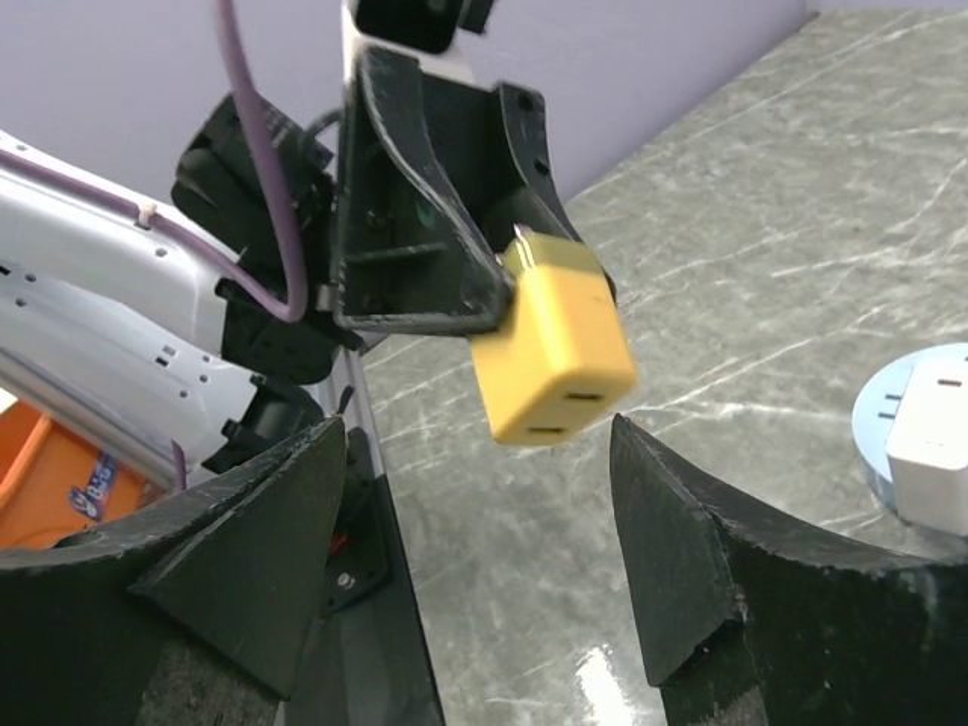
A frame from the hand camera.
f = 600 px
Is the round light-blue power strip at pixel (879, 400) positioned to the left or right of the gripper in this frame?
Hmm, right.
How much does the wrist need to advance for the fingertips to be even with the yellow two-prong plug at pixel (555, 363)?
Approx. 0.6 cm.
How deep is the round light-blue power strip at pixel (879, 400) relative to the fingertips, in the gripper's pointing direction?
10.9 cm forward.
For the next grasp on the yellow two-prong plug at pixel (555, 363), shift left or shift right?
Right, judging by the image.
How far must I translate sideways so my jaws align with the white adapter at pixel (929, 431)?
That's 18.4 cm to the right.
